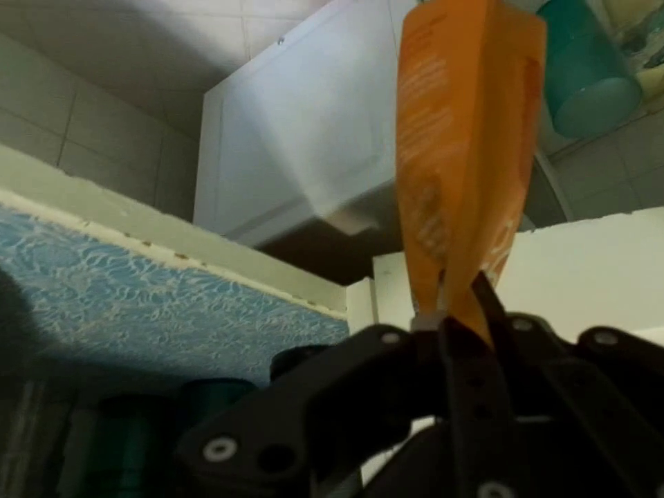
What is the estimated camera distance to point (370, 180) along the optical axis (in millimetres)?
386

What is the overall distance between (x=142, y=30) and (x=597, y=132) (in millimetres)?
496

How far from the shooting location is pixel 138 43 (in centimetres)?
57.2

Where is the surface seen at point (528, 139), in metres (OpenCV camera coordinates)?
(0.057, -0.032, 0.144)

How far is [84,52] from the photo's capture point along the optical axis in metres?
0.58

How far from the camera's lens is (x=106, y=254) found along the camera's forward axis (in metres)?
0.25

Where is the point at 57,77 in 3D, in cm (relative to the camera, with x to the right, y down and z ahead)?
(-30.5, -19.2, 59.0)

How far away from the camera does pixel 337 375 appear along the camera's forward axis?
0.10m

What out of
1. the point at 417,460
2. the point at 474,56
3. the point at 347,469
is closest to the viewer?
the point at 417,460

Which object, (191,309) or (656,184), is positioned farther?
(656,184)

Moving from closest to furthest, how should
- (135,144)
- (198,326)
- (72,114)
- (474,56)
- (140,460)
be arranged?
(474,56)
(198,326)
(140,460)
(72,114)
(135,144)

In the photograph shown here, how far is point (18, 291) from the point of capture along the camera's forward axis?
0.897 feet

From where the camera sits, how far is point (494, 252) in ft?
0.48

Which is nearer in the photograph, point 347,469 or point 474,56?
point 347,469

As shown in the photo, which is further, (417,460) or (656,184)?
(656,184)

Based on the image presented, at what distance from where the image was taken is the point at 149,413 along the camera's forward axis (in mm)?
455

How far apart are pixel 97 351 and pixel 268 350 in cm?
11.5

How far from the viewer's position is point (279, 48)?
0.56 meters

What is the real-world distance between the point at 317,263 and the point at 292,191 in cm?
6.9

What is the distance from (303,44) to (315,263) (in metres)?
0.23

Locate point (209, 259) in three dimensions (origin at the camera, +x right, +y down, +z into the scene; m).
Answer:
(-0.063, 0.006, 0.267)

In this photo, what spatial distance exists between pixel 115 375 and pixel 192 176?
340 millimetres

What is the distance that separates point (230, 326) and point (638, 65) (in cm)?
57.0
